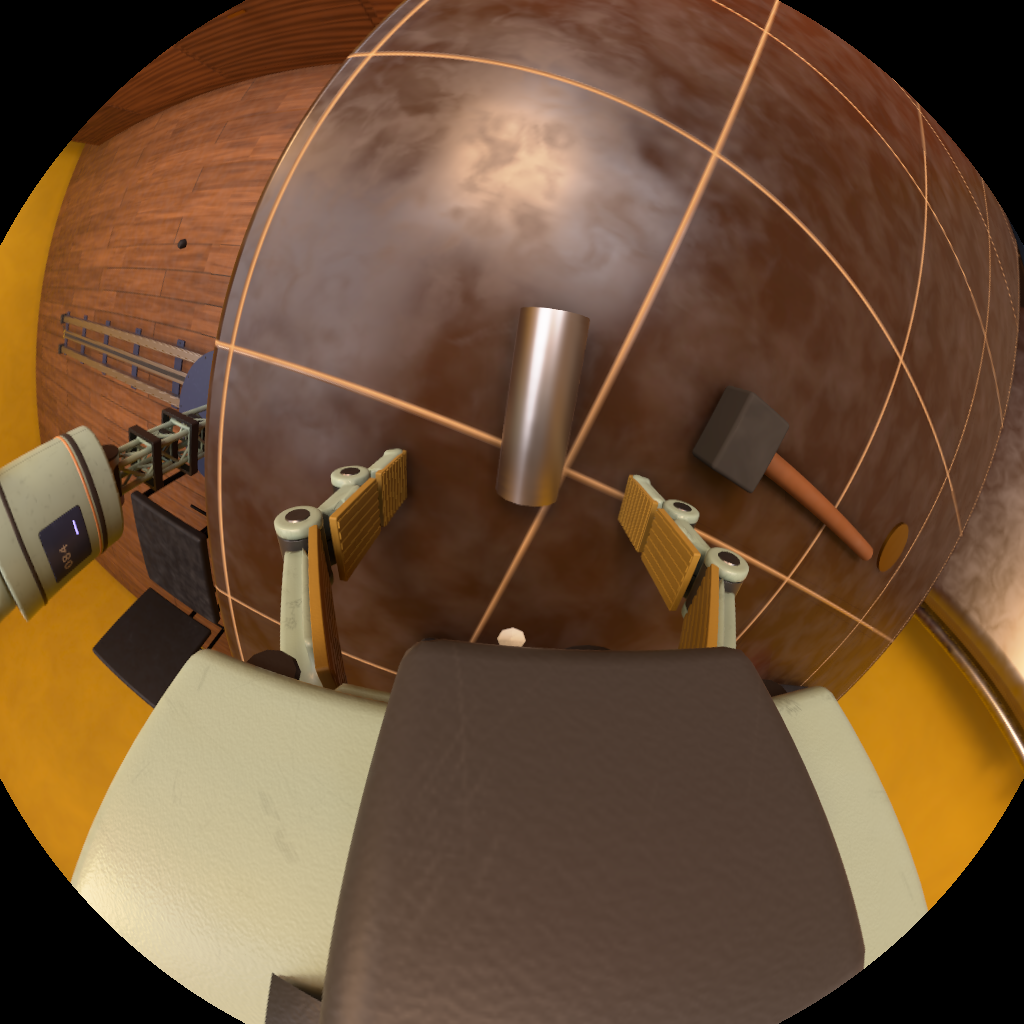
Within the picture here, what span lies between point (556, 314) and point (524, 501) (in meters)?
0.096

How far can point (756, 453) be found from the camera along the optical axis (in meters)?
0.167

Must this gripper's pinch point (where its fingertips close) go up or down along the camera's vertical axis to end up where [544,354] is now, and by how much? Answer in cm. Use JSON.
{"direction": "up", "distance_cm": 6.1}

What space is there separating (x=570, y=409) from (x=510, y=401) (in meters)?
0.030

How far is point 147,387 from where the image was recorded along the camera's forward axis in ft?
3.056

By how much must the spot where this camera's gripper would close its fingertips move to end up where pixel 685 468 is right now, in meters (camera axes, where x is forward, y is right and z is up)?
(0.004, 0.112, 0.018)

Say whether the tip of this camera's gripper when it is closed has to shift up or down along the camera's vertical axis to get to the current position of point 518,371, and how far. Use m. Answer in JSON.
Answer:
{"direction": "up", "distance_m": 0.057}

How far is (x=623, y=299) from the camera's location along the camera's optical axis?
164mm

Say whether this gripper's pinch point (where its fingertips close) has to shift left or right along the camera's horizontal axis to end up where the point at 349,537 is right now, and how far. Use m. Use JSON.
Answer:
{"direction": "left", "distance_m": 0.072}

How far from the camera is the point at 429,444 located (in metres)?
0.205

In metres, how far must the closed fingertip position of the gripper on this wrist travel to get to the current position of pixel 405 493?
0.071

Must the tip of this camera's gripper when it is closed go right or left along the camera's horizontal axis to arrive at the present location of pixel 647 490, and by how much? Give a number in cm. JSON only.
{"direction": "right", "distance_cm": 7.5}

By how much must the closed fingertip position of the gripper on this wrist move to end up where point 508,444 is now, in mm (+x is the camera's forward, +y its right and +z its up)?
(-29, -4, 23)

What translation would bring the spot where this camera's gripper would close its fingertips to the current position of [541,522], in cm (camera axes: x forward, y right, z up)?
(2.3, 1.7, -1.8)

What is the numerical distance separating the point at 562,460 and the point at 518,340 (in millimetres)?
66

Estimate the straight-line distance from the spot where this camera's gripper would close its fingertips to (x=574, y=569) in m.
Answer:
0.079

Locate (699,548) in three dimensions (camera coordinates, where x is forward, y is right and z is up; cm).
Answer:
(14.1, 8.4, -1.6)

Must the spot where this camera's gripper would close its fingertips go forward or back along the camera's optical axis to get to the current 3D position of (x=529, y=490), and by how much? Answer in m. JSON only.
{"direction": "back", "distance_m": 0.025}

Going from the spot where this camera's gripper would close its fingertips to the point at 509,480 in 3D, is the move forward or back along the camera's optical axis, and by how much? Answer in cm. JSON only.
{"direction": "back", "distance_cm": 2.4}

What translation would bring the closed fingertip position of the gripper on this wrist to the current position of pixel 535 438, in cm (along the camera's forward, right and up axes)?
(-3.8, 0.9, 2.5)
